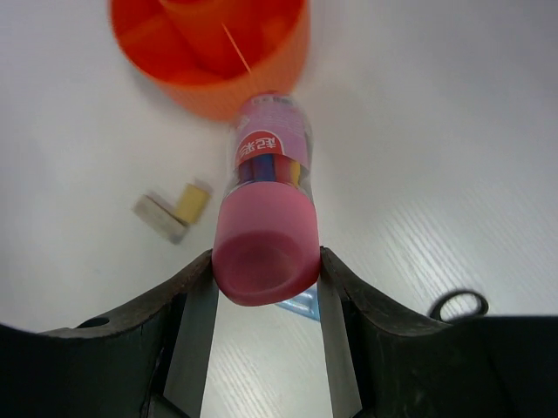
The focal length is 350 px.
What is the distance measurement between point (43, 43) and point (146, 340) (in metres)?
0.43

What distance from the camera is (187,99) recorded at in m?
0.27

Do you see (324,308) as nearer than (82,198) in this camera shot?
Yes

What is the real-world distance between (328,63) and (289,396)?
305 millimetres

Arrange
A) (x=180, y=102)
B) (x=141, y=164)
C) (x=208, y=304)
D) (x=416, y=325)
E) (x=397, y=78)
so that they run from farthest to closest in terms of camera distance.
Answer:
(x=141, y=164)
(x=397, y=78)
(x=180, y=102)
(x=208, y=304)
(x=416, y=325)

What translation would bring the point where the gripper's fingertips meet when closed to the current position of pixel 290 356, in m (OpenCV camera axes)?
(0.014, 0.109, 0.154)

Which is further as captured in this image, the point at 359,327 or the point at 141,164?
the point at 141,164

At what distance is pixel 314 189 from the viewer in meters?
0.31

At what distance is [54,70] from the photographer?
360mm

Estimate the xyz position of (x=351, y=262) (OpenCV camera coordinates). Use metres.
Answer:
(0.063, 0.045, 0.304)

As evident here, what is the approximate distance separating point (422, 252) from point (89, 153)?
0.33 metres

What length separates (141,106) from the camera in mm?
344

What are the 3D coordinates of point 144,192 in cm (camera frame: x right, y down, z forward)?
(-13.3, -1.9, 33.5)

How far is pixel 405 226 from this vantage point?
300 millimetres

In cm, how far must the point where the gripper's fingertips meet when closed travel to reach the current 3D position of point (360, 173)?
18.6

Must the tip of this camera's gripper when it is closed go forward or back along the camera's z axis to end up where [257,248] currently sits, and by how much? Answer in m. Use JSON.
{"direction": "back", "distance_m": 0.030}

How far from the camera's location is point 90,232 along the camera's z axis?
1.112 ft

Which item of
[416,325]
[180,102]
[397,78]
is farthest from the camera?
[397,78]

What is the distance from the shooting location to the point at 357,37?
32.1cm

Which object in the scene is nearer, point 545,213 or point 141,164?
point 545,213

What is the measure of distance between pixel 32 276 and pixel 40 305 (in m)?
0.03

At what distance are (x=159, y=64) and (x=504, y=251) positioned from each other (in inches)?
12.85

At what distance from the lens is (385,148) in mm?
308

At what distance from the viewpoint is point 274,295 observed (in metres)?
0.12

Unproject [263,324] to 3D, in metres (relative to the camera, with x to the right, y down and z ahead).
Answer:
(-0.015, 0.101, 0.309)

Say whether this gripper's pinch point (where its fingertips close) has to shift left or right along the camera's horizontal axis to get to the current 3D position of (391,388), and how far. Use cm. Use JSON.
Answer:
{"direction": "right", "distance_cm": 2.4}
